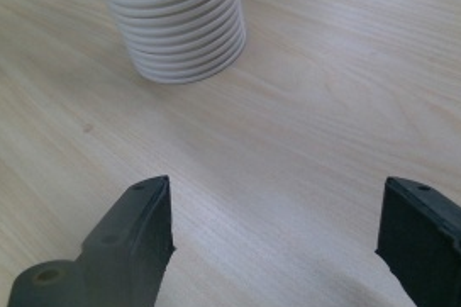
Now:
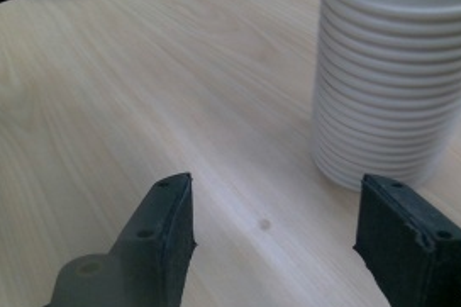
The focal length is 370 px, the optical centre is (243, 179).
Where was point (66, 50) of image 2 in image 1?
out of view
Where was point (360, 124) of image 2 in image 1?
[133, 8]
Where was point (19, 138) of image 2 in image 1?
out of view
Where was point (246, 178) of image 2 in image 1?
[74, 96]
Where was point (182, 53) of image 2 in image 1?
[22, 6]
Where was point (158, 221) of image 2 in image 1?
on the gripper
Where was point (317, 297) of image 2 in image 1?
[129, 172]
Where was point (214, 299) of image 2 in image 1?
[38, 196]
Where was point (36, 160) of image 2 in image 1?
out of view
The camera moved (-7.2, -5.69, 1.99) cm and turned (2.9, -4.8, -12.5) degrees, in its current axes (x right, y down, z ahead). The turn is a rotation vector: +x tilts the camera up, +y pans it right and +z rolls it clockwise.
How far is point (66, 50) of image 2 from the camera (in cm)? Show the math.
Match in image 1: out of view, so can't triangulate
Depth by eye: about 32.1 cm
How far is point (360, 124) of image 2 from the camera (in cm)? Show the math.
Match in image 1: (133, 8)
Lens distortion: small
Without the rotation = (133, 8) rotated by (-2.9, 4.8, 12.5) degrees = (204, 17)
Shift in x = 204 - 360 = -156 px
Pixels from centre = 204 - 243 = -39 px
Depth = (focal length * move right - pixels from centre * move ahead) / shift = (370 * (-7.2) - (-39) * 1.99) / (-156) = (-2664 - (-77.61)) / (-156) = -2586.39 / (-156) = 16.6 cm
